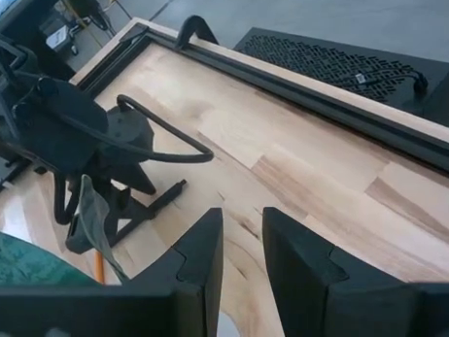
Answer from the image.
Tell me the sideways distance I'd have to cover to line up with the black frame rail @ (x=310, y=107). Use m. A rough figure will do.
Right by 0.10 meters.
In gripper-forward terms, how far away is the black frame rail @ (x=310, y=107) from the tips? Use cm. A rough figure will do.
27 centimeters.
